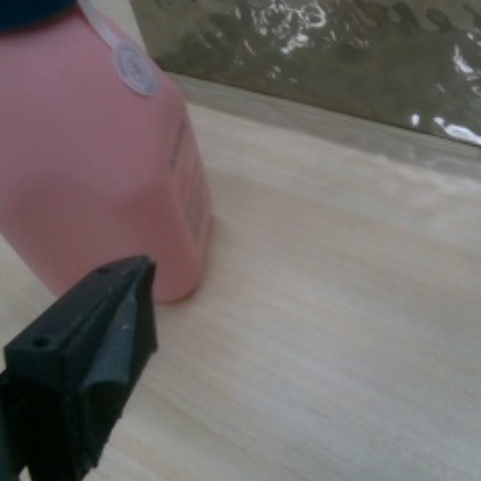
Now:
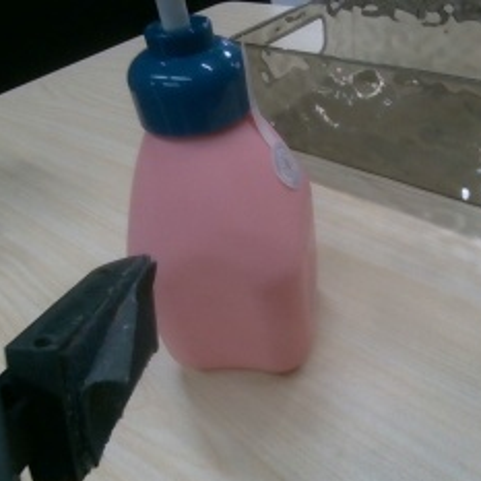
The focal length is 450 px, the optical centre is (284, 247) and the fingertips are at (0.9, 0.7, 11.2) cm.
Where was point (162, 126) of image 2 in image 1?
out of view
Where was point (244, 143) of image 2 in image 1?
[75, 41]
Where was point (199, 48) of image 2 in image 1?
out of view
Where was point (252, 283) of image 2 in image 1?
[112, 201]
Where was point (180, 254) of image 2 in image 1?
[23, 175]
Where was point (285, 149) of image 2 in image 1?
[136, 53]
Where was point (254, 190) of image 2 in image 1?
[96, 97]
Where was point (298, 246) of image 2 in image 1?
[161, 160]
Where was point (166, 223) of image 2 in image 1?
[0, 140]
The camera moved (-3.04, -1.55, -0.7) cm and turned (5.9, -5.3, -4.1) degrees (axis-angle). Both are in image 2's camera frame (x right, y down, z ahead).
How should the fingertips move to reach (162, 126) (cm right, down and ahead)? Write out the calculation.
In image 1: out of view, so can't triangulate
Estimated depth ≈ 13.7 cm
Right of the camera = (x − centre x) × depth / focal length = (162 − 284) × 13.7 / 450 = -3.7 cm
Down from the camera = (y − centre y) × depth / focal length = (126 − 247) × 13.7 / 450 = -3.7 cm
From the fingertips = (right, down, depth) − fingertips = (-3.7, -3.7, 13.7) − (0.9, 0.7, 11.2) = (-4.6, -4.4, 2.5) cm
Would the fingertips close on that exact spot? no
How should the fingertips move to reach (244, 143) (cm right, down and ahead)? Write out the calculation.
In image 1: (75, 41)
Lens distortion: small
Corrected for the turn = (75, 41) rotated by (-5.9, 5.3, 4.1) degrees = (143, 89)
Shift in x = 143 − 244 = -101 px
Pixels from centre = 143 − 284 = -141 px
Depth = (focal length × move right − pixels from centre × move ahead) / shift = (450 × (-3.04) − (-141) × (-0.7)) / (-101) = (-1368 − 98.7) / (-101) = -1466.7 / (-101) = 14.5 cm
Right of the camera = (x − centre x) × depth / focal length = (244 − 284) × 14.5 / 450 = -1.3 cm
Down from the camera = (y − centre y) × depth / focal length = (143 − 247) × 14.5 / 450 = -3.4 cm
From the fingertips = (right, down, depth) − fingertips = (-1.3, -3.4, 14.5) − (0.9, 0.7, 11.2) = (-2.2, -4.1, 3.3) cm
Would the fingertips close on that exact spot? no
